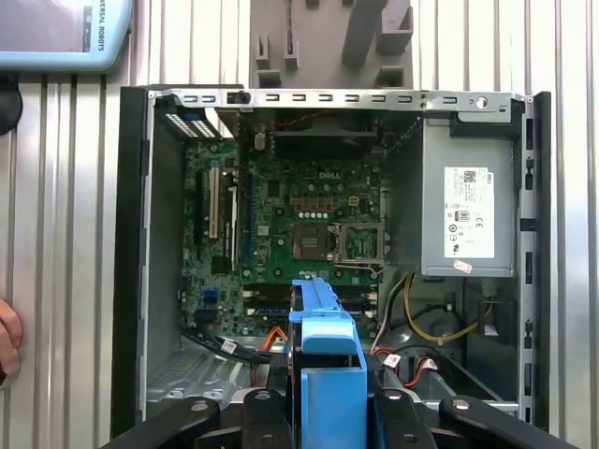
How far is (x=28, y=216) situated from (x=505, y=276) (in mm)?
565

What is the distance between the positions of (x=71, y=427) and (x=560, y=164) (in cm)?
72.2

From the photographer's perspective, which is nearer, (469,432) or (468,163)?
(469,432)

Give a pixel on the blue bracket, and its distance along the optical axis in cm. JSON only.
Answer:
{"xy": [324, 374], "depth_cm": 11.9}

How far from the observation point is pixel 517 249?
0.312m

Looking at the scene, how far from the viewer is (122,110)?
309mm

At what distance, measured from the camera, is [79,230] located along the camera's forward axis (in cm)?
48.6

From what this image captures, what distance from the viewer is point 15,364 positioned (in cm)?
46.6

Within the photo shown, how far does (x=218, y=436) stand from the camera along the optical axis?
0.334 ft

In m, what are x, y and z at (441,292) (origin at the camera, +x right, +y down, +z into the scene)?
(0.180, 0.080, 0.463)

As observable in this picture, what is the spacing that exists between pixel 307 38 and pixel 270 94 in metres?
0.220

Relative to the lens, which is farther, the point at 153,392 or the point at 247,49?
the point at 247,49

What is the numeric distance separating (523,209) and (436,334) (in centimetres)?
21.4

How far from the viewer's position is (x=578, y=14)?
1.580ft

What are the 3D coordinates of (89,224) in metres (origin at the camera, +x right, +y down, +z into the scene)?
(-0.274, -0.005, 0.486)

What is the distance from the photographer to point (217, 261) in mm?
458

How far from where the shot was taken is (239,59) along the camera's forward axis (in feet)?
1.599

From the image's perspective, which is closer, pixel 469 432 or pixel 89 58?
pixel 469 432
